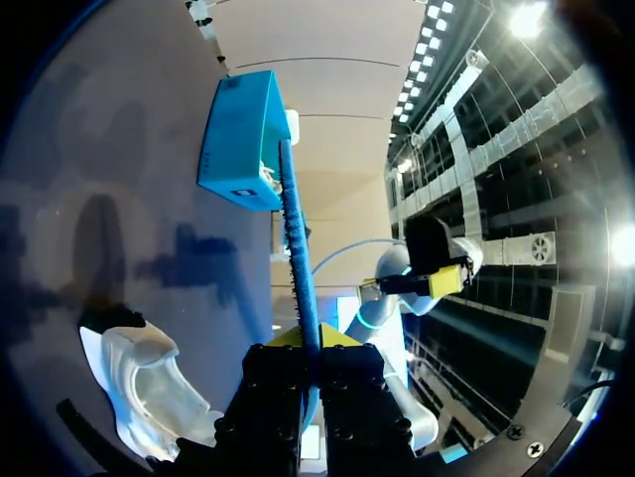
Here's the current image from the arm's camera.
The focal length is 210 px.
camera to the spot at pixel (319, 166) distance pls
8.9 ft
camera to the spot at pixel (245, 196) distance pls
1.7 ft
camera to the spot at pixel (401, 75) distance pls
4.6 ft
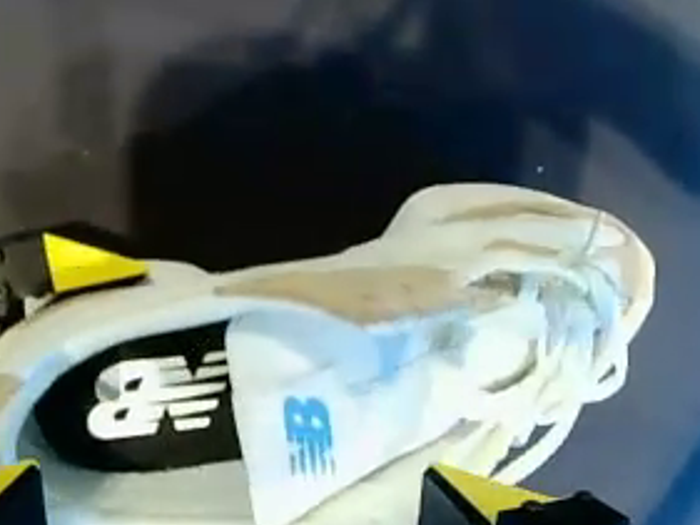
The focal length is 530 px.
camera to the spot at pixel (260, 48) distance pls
0.7 ft
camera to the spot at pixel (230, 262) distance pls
0.7 ft
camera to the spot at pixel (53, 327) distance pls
0.4 ft
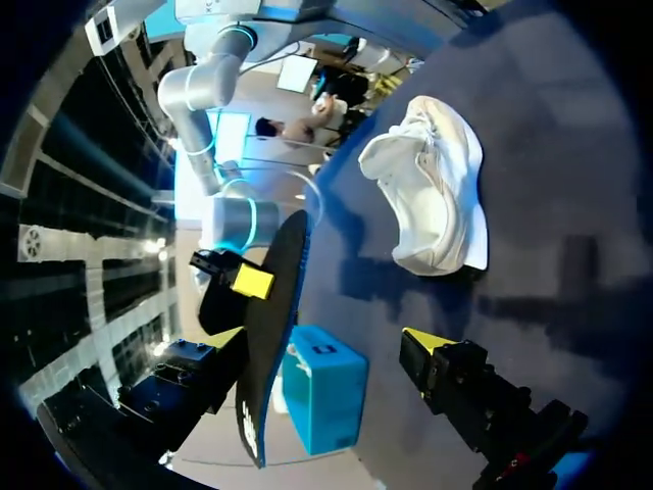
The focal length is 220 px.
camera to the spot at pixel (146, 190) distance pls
14.0 ft
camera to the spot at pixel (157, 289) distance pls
16.7 ft
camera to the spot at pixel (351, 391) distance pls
1.4 ft
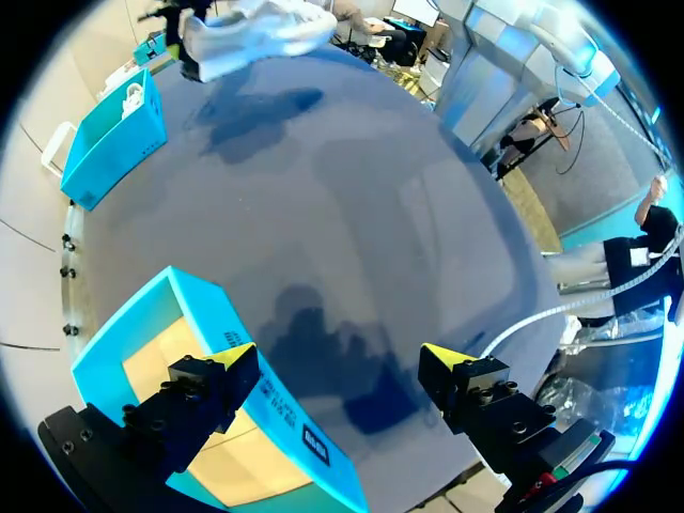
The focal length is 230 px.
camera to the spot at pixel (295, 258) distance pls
1.1 ft
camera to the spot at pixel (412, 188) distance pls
1.3 ft
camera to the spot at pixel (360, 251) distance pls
1.2 ft
